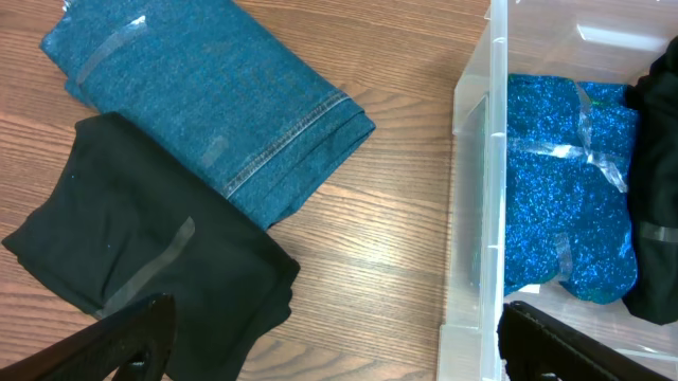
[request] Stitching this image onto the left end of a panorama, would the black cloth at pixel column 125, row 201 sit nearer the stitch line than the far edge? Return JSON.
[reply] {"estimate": "no"}
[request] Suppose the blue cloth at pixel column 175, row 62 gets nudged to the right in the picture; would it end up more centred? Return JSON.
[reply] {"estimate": "yes"}
